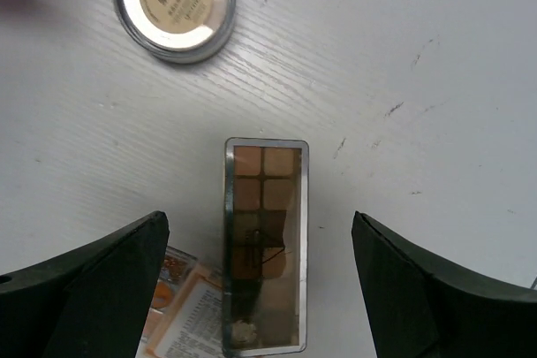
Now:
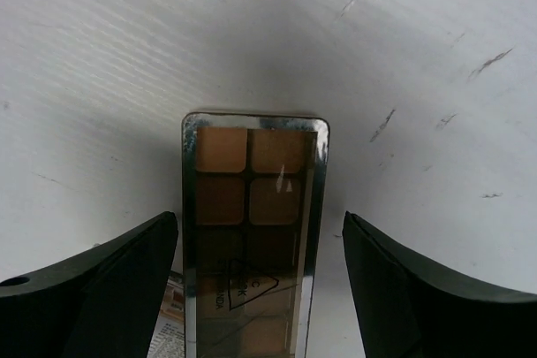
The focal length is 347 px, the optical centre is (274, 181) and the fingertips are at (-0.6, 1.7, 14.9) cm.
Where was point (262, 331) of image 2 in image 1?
[275, 291]
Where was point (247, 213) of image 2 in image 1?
[262, 202]
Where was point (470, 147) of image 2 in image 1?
[394, 160]
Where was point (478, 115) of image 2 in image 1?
[394, 140]
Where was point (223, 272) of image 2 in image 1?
[249, 240]
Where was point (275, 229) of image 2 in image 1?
[279, 212]
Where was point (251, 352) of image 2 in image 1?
[268, 309]
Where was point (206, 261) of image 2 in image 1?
[239, 233]
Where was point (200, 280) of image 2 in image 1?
[233, 249]
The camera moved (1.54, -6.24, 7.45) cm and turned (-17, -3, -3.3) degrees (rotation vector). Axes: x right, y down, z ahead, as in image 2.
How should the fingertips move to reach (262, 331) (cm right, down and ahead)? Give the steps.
Same point in image 1: (275, 291)
Lens distortion: small
With the camera's turn undone = (275, 291) rotated by (17, 3, 3.3) degrees = (290, 185)
Shift in y = 185 - 331 = -146 px
Pixels from centre = 185 - 181 = 4 px
Depth = (focal length * move down - pixels from centre * move ahead) / shift = (347 * (-6.24) - 4 * 7.45) / (-146) = (-2165.28 - 29.8) / (-146) = -2195.08 / (-146) = 15.0 cm
Right of the camera = (x - centre x) * depth / focal length = (262 - 274) * 15.0 / 347 = -0.5 cm
Down from the camera = (y - centre y) * depth / focal length = (331 - 181) * 15.0 / 347 = 6.5 cm
From the fingertips = (right, down, depth) - fingertips = (-0.5, 6.5, 15.0) - (-0.6, 1.7, 14.9) = (0.1, 4.8, 0.1) cm
If I closed now, would that point be between the fingertips? no
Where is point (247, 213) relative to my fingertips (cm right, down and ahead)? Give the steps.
Same point in image 1: (262, 202)
Lens distortion: small
With the camera's turn undone = (262, 202) rotated by (17, 3, 3.3) degrees = (282, 97)
Shift in y = 97 - 213 = -116 px
Pixels from centre = 97 - 181 = -84 px
Depth = (focal length * move down - pixels from centre * move ahead) / shift = (347 * (-6.24) - (-84) * 7.45) / (-116) = (-2165.28 - (-625.8)) / (-116) = -1539.48 / (-116) = 13.3 cm
Right of the camera = (x - centre x) * depth / focal length = (247 - 274) * 13.3 / 347 = -1.0 cm
Down from the camera = (y - centre y) * depth / focal length = (213 - 181) * 13.3 / 347 = 1.2 cm
From the fingertips = (right, down, depth) - fingertips = (-1.0, 1.2, 13.3) - (-0.6, 1.7, 14.9) = (-0.4, -0.5, -1.6) cm
If I closed now, would that point be between the fingertips? maybe
